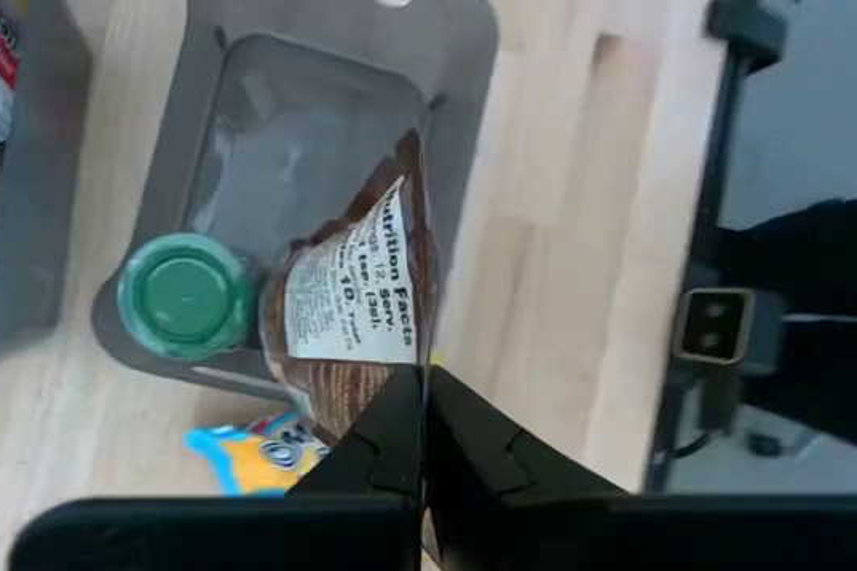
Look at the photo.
<question>Does a push to the left in the image carry the green-lidded jar away from or toward the packet at [361, 295]?
(A) away from (B) toward</question>
<answer>A</answer>
<question>Using a heat-style depth colormap where near is light and far is dark, would the packet at [361, 295] or the green-lidded jar be the darker patch? Select the packet at [361, 295] or the green-lidded jar.
(A) the packet (B) the green-lidded jar</question>
<answer>B</answer>
<question>A robot reported the green-lidded jar as the more distant object compared with the packet at [361, 295]. Was that report accurate?
(A) yes (B) no</question>
<answer>A</answer>
<question>If the photo were flipped vertically, which side would the green-lidded jar be on, left or right?
(A) left (B) right</question>
<answer>A</answer>
